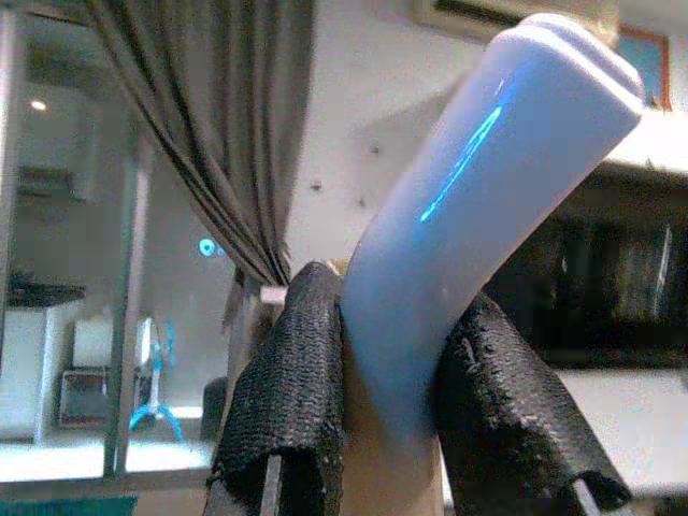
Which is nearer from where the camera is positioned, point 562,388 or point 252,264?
point 562,388

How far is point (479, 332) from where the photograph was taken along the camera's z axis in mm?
69

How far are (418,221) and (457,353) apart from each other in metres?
0.022

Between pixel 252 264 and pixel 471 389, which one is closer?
pixel 471 389

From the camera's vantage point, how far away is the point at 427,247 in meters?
0.069

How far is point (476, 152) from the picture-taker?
0.067 m

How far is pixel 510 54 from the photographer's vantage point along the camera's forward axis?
66 millimetres

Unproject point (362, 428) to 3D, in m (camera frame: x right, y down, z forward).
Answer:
(0.004, 0.032, 0.080)

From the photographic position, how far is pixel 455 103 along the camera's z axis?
72 mm

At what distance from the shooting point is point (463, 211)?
68 mm

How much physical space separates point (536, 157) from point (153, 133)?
1.393m

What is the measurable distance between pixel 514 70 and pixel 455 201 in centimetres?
2.1

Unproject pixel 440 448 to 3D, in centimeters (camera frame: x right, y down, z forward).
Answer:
(1.7, 3.4, 7.5)

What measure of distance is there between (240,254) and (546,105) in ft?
4.269

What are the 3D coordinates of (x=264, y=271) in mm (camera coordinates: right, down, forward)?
(-241, 55, 1335)

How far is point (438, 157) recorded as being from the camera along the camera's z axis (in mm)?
70

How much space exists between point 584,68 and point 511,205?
0.073 ft

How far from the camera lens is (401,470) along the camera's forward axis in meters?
0.081

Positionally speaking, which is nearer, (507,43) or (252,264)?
(507,43)

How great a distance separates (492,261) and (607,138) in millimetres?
26

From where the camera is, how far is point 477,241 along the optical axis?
0.227 feet
